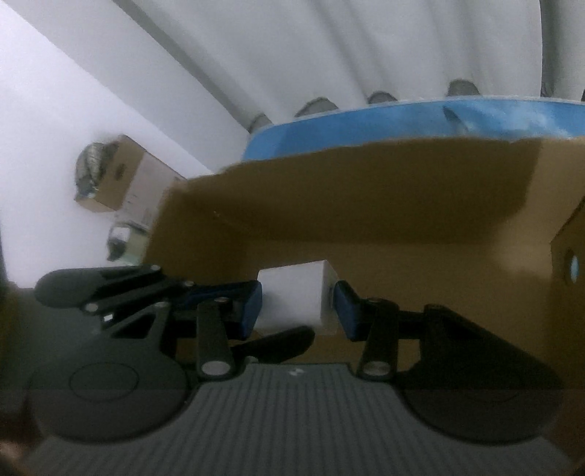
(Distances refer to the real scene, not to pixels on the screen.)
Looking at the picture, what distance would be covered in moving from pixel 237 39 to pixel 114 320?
39.89 inches

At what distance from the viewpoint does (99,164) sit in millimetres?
903

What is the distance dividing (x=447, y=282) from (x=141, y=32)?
4.011ft

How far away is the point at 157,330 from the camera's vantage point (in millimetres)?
69

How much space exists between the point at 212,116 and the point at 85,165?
2.038 ft

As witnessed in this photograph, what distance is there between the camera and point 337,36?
2.345ft

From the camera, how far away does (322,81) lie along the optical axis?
937 millimetres

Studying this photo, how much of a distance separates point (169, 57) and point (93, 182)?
1.991ft

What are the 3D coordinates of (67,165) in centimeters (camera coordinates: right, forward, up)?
(-120.6, 104.4, 31.4)

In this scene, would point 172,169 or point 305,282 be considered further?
point 172,169

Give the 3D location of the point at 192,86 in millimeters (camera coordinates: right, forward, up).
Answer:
(-437, 1011, 599)

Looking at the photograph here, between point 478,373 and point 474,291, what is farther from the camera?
point 474,291

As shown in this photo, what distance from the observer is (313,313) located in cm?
12.1

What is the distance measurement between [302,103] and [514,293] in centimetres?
111.9

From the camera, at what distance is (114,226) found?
1202 millimetres

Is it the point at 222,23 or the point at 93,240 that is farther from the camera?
the point at 93,240

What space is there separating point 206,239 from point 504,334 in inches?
9.98

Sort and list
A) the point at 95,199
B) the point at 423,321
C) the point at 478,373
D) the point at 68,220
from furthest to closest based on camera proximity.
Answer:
the point at 68,220 > the point at 95,199 > the point at 423,321 > the point at 478,373

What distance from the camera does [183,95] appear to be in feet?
3.197

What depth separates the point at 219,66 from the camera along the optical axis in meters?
0.953

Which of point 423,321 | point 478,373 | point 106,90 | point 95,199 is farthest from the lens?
point 95,199

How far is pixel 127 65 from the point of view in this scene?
73.7 cm

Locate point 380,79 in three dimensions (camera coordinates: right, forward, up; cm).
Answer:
(31.3, 84.2, 52.5)
